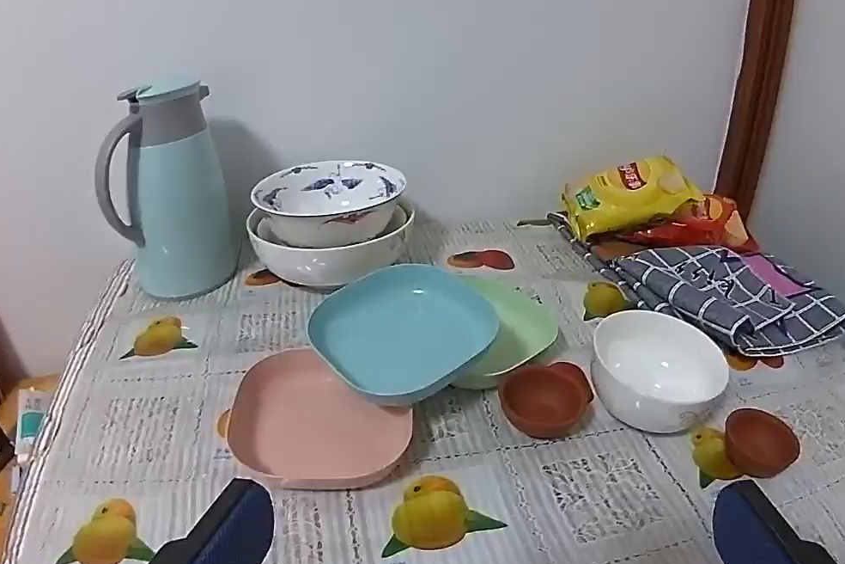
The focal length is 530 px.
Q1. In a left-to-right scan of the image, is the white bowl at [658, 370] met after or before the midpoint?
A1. After

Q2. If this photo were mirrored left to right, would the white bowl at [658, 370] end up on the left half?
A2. Yes

